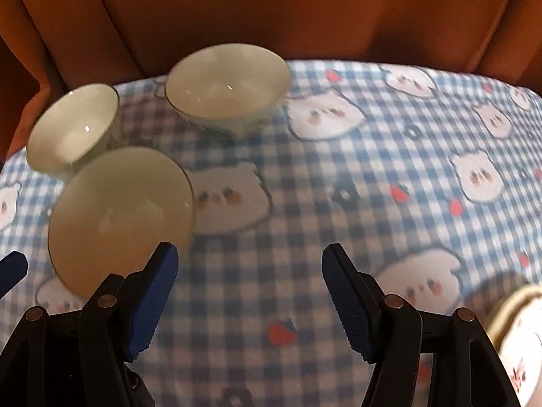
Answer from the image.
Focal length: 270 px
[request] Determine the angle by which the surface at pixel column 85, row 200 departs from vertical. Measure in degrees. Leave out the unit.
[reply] 33
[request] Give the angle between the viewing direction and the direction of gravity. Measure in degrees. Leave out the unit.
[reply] 26
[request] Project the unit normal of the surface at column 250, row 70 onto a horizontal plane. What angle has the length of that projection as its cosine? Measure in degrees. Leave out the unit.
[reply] 38
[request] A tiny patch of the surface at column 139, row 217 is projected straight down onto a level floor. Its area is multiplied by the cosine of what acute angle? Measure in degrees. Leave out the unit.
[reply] 27
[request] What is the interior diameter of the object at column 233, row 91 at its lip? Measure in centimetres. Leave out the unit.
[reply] 11.6
